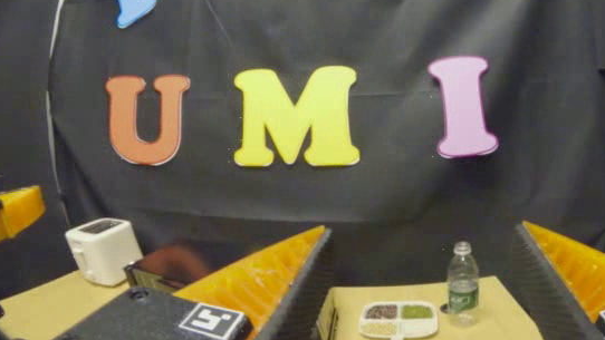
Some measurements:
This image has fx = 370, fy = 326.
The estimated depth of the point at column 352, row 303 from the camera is 82 cm.
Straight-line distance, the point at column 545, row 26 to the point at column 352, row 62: 58 cm.
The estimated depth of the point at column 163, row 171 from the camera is 101 cm.
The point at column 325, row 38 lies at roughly 93 cm from the camera.
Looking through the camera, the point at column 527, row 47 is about 79 cm away.
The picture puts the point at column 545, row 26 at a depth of 76 cm.
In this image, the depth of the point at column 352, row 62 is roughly 93 cm.
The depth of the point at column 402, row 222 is 97 cm.
